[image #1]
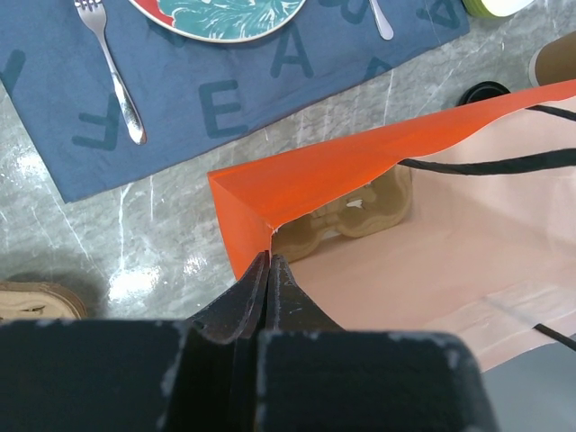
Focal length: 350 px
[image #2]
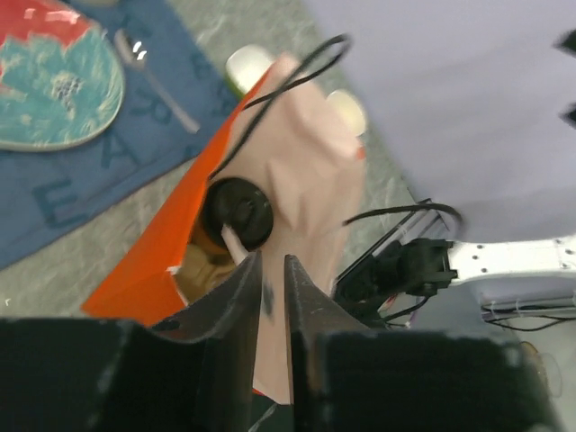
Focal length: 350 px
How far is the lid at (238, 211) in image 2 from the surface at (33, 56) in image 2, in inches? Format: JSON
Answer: {"value_in": 12.7}
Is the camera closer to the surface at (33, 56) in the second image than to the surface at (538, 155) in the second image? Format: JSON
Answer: {"value": true}
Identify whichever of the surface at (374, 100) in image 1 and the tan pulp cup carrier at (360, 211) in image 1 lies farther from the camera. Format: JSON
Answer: {"value": "surface at (374, 100) in image 1"}
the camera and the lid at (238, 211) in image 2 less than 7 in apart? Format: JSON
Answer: {"value": false}
